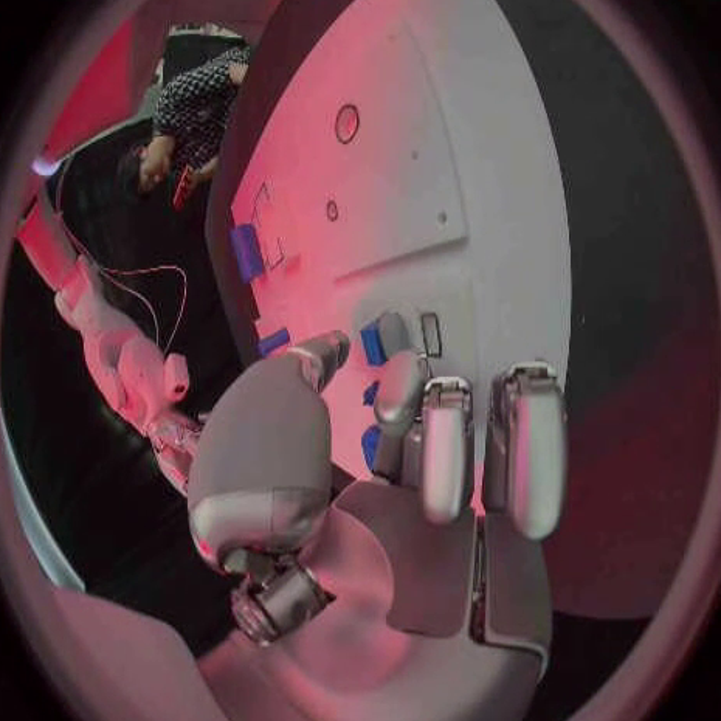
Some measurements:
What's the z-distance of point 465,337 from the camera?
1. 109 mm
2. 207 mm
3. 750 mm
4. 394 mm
1
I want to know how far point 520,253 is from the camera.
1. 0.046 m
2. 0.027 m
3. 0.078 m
3
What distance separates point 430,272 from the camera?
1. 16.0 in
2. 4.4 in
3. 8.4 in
2
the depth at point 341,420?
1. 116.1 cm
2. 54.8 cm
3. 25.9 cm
3
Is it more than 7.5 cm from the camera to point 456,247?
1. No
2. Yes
2
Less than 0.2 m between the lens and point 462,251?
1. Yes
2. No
1
